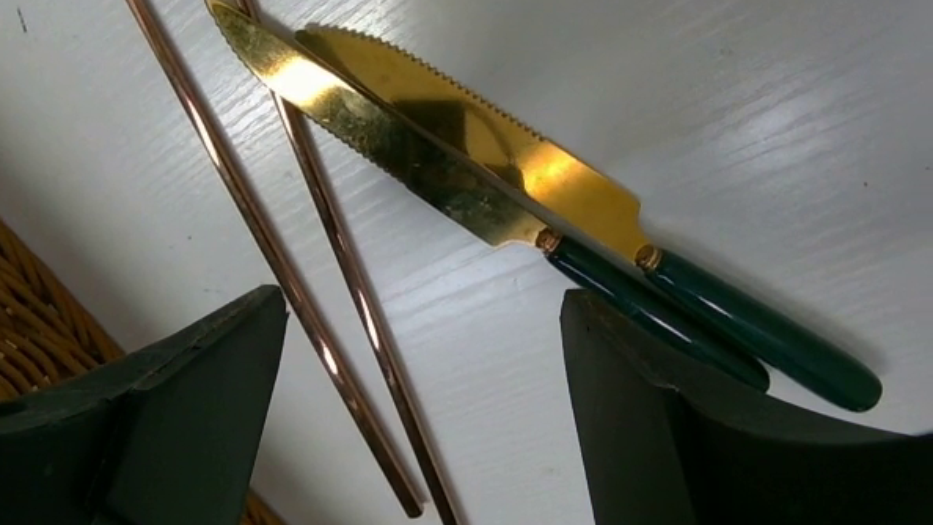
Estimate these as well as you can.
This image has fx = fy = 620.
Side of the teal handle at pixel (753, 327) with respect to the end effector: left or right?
Easy: right.
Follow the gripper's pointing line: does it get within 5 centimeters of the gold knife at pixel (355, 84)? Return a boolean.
true
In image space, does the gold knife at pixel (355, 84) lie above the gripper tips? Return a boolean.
True.
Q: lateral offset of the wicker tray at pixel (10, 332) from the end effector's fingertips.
My estimate is 13.7 centimeters left.
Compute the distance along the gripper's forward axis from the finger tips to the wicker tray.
The wicker tray: 1.9 centimeters.
